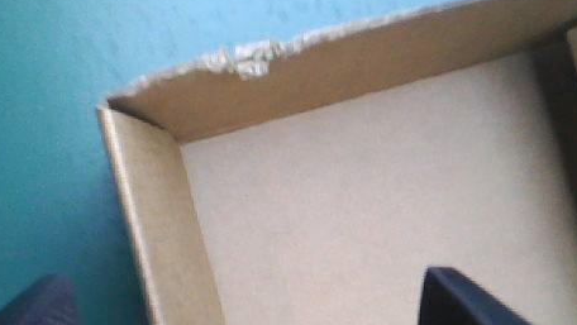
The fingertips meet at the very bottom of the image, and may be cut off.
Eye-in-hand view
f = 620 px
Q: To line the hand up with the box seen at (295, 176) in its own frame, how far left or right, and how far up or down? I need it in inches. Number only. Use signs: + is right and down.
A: +0.9, +1.6
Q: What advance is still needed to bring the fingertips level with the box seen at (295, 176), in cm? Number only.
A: 16.4
